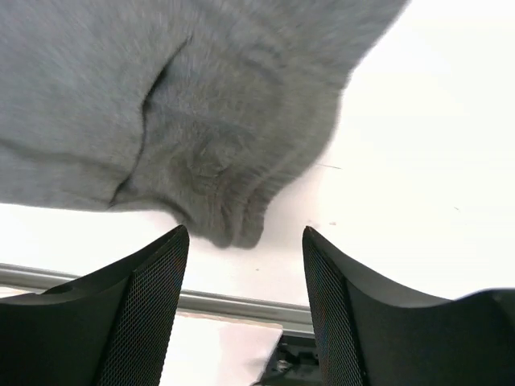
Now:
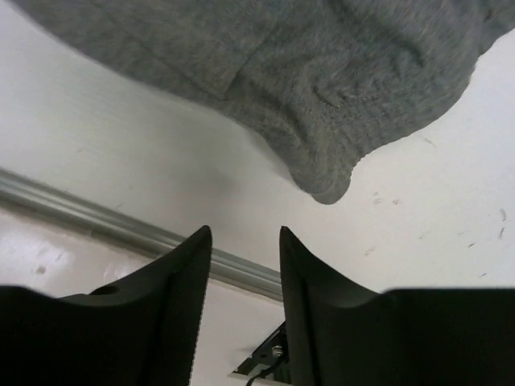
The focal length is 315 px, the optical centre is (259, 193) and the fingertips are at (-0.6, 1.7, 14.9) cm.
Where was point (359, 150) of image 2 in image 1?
[262, 198]
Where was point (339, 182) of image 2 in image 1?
[247, 230]
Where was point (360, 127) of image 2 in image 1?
[245, 185]
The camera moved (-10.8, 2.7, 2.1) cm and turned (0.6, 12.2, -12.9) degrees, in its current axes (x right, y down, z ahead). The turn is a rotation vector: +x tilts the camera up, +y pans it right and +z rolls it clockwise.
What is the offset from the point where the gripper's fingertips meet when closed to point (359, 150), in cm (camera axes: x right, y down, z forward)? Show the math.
Same point in image 1: (262, 198)
Lens distortion: small
Without the rotation = (262, 198) rotated by (-0.6, -12.2, 12.9) degrees = (193, 194)
Shift in x = 193 - 359 = -166 px
Pixels from centre = 193 - 259 = -66 px
Depth = (focal length · move right - pixels from centre · move ahead) / shift = (315 · (-10.8) - (-66) · 2.1) / (-166) = (-3402 - (-138.6)) / (-166) = -3263.4 / (-166) = 19.7 cm
Right of the camera = (x - centre x) · depth / focal length = (359 - 259) · 19.7 / 315 = 6.3 cm
Down from the camera = (y - centre y) · depth / focal length = (150 - 193) · 19.7 / 315 = -2.7 cm
From the fingertips = (right, down, depth) - fingertips = (6.3, -2.7, 19.7) - (-0.6, 1.7, 14.9) = (6.9, -4.4, 4.8) cm
Is that point where the fingertips would close? no
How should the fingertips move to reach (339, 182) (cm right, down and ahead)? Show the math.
Same point in image 1: (247, 230)
Lens distortion: small
Without the rotation = (247, 230) rotated by (-0.6, -12.2, 12.9) degrees = (170, 223)
Shift in x = 170 - 339 = -169 px
Pixels from centre = 170 - 259 = -89 px
Depth = (focal length · move right - pixels from centre · move ahead) / shift = (315 · (-10.8) - (-89) · 2.1) / (-169) = (-3402 - (-186.9)) / (-169) = -3215.1 / (-169) = 19.0 cm
Right of the camera = (x - centre x) · depth / focal length = (339 - 259) · 19.0 / 315 = 4.8 cm
Down from the camera = (y - centre y) · depth / focal length = (182 - 193) · 19.0 / 315 = -0.7 cm
From the fingertips = (right, down, depth) - fingertips = (4.8, -0.7, 19.0) - (-0.6, 1.7, 14.9) = (5.4, -2.4, 4.1) cm
Is that point where the fingertips would close? no
